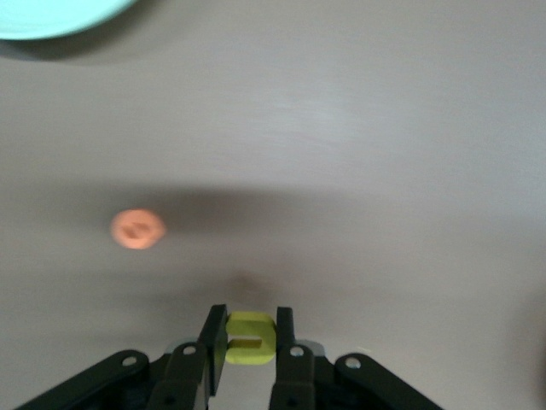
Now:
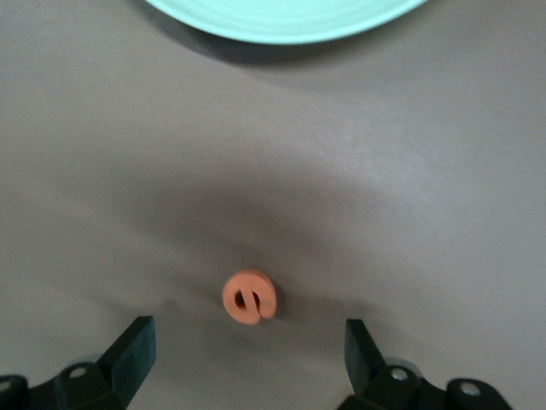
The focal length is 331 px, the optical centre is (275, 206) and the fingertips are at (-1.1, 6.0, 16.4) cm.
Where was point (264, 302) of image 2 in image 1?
[153, 226]
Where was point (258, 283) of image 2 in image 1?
[137, 215]
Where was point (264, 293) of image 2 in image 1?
[148, 220]
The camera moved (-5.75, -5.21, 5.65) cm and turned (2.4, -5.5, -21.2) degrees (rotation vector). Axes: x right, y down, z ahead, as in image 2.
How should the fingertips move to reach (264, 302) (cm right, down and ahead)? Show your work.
Same point in image 1: (153, 226)
Lens distortion: small
Corrected for the turn = (153, 226) rotated by (-2.4, 5.5, 21.2) degrees = (186, 200)
Disparity in y = 200 − 302 = -102 px
Pixels from centre = 200 − 206 = -6 px
Depth = (focal length × move down − pixels from centre × move ahead) ÷ disparity = (331 × (-5.21) − (-6) × 5.65) ÷ (-102) = (-1724.51 − (-33.9)) ÷ (-102) = -1690.61 ÷ (-102) = 16.6 cm
Right of the camera = (x − centre x) × depth ÷ focal length = (264 − 275) × 16.6 ÷ 331 = -0.6 cm
Down from the camera = (y − centre y) × depth ÷ focal length = (302 − 206) × 16.6 ÷ 331 = 4.8 cm
From the fingertips = (right, down, depth) − fingertips = (-0.6, 4.8, 16.6) − (-1.1, 6.0, 16.4) = (0.5, -1.2, 0.2) cm
Between the fingers? maybe
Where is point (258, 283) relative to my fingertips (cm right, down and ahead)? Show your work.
Same point in image 1: (137, 215)
Lens distortion: small
Corrected for the turn = (137, 215) rotated by (-2.4, 5.5, 21.2) degrees = (176, 185)
Disparity in y = 185 − 283 = -98 px
Pixels from centre = 185 − 206 = -21 px
Depth = (focal length × move down − pixels from centre × move ahead) ÷ disparity = (331 × (-5.21) − (-21) × 5.65) ÷ (-98) = (-1724.51 − (-118.65)) ÷ (-98) = -1605.86 ÷ (-98) = 16.4 cm
Right of the camera = (x − centre x) × depth ÷ focal length = (258 − 275) × 16.4 ÷ 331 = -0.8 cm
Down from the camera = (y − centre y) × depth ÷ focal length = (283 − 206) × 16.4 ÷ 331 = 3.8 cm
From the fingertips = (right, down, depth) − fingertips = (-0.8, 3.8, 16.4) − (-1.1, 6.0, 16.4) = (0.3, -2.2, 0.0) cm
Between the fingers? no
